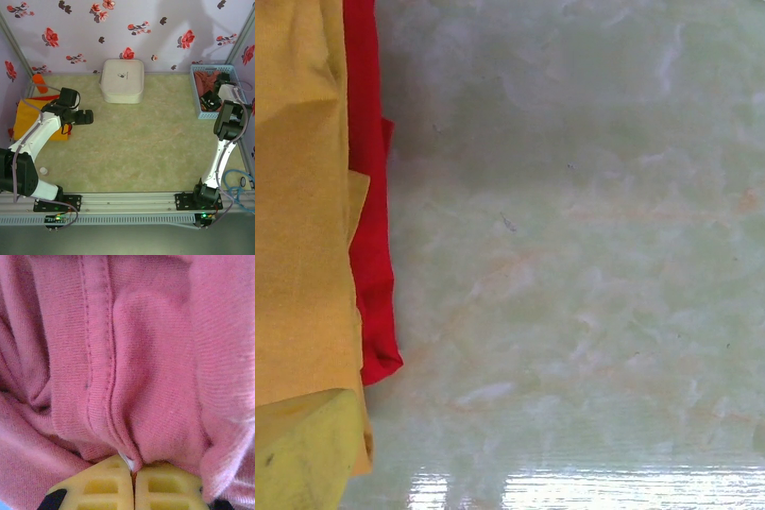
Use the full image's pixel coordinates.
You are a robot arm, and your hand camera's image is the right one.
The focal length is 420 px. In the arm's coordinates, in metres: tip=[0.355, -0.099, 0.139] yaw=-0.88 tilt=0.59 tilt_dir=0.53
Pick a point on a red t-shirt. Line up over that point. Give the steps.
Red t-shirt: at (369, 213)
Going straight down, the gripper lands at: (540, 327)
Gap right in the image ≈ -0.075 m
Gap up in the image ≈ 0.052 m
Image right, in the arm's axes = (cos(yaw), sin(yaw)) = (cos(-0.88), sin(-0.88)) = (0.637, -0.771)
Image up, in the arm's axes = (-sin(yaw), cos(yaw)) = (0.771, 0.637)
Move = gap right × image right + gap up × image up = -0.075 × (0.637, -0.771) + 0.052 × (0.771, 0.637) = (-0.008, 0.091) m
Goal = tip + move = (0.355, -0.099) + (-0.008, 0.091) = (0.347, -0.008) m
Distance to move = √((-0.008)² + 0.091²) = 0.091 m
Lined up before moving (within 0.02 m)? 0.091 ≥ 0.02, so no
